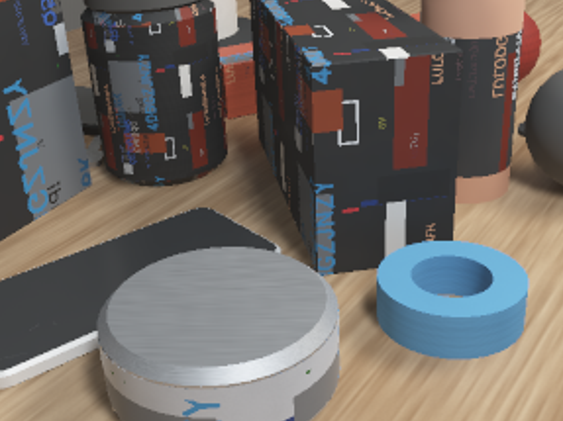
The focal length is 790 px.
the jar at x=155, y=71 depth (from camera) = 418 mm
straight-line distance the box at x=356, y=118 to the jar at x=155, y=71 = 138 mm
depth diff the spot at x=381, y=275 - the spot at x=322, y=308 = 48 mm
the phone at x=69, y=298 camera depth = 334 mm
